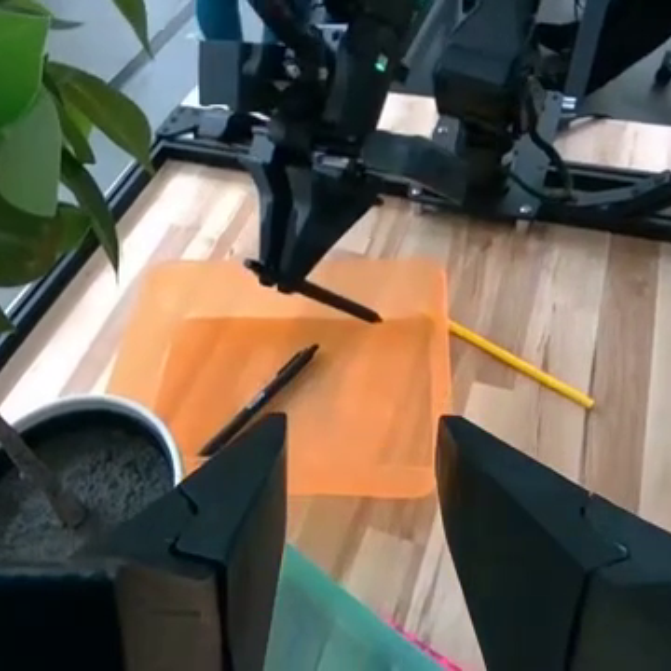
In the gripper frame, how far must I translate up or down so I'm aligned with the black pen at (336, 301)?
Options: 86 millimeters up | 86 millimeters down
86 millimeters down
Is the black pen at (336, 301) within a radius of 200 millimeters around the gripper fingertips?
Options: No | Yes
No
